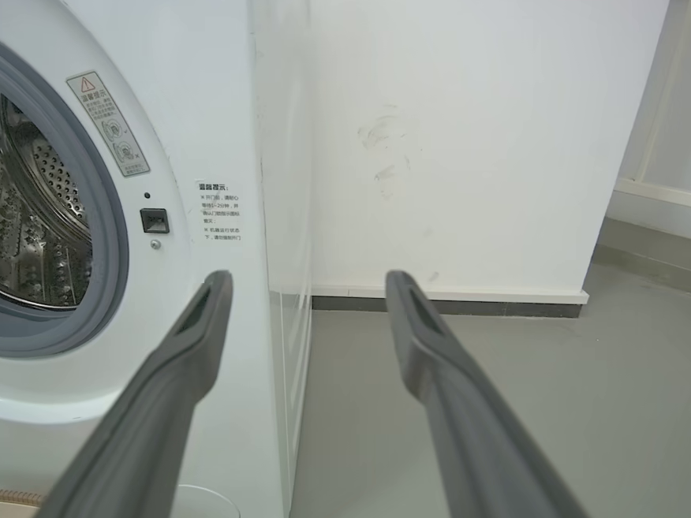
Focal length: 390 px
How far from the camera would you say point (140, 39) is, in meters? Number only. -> 0.246
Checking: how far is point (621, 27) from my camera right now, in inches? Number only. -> 30.8
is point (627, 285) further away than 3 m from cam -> no
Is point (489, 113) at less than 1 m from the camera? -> yes
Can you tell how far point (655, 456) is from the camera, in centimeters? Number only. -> 69.0
